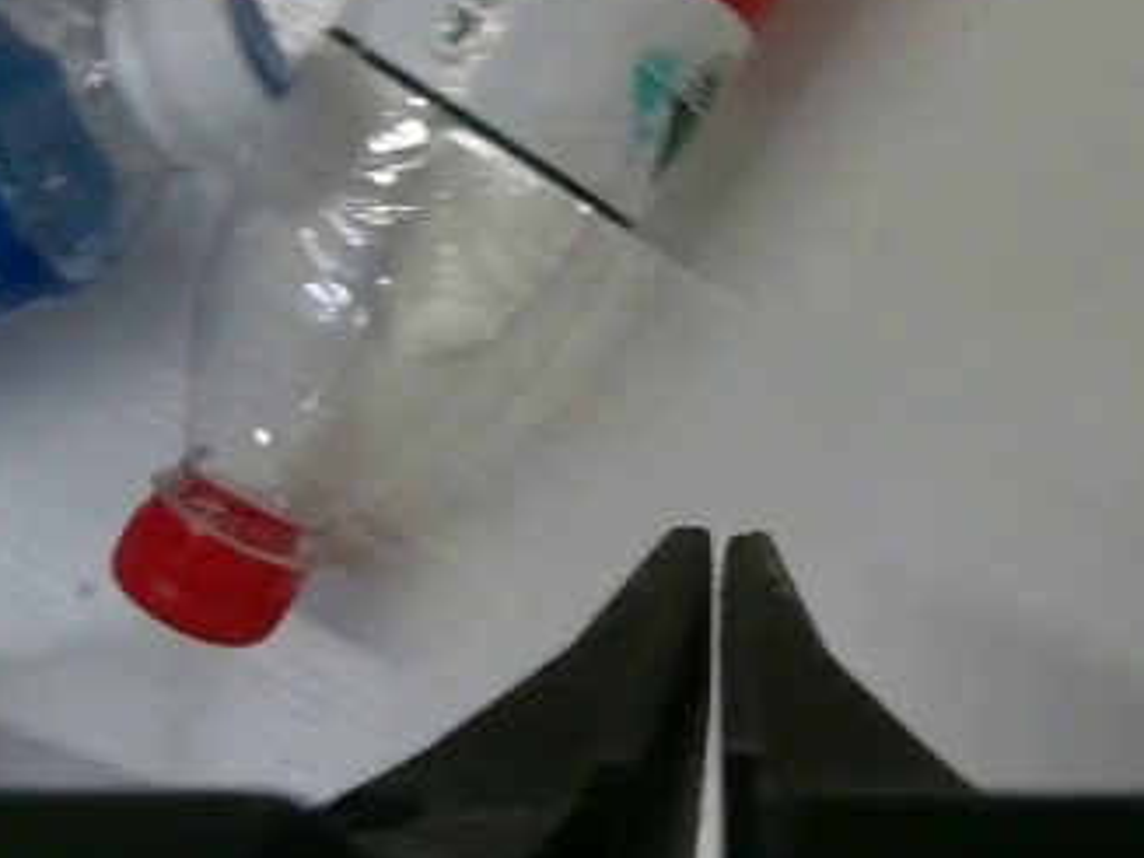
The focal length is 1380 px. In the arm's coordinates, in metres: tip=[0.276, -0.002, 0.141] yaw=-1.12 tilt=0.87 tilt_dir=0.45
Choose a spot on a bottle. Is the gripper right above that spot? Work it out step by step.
Bottle: pixel (565, 1)
Going straight down, the gripper lands at: (741, 477)
Gap right in the image ~ -0.027 m
Gap up in the image ~ 0.079 m
Image right, in the arm's axes = (cos(yaw), sin(yaw)) = (cos(-1.12), sin(-1.12)) = (0.436, -0.900)
Image up, in the arm's axes = (-sin(yaw), cos(yaw)) = (0.900, 0.436)
Move = gap right * image right + gap up * image up = -0.027 * (0.436, -0.900) + 0.079 * (0.900, 0.436) = (0.059, 0.059) m
Target = tip + move = (0.276, -0.002) + (0.059, 0.059) = (0.335, 0.057) m
Distance to move = sqrt(0.059**2 + 0.059**2) = 0.083 m
Lined up (within 0.02 m)? 0.083 >= 0.02, so no
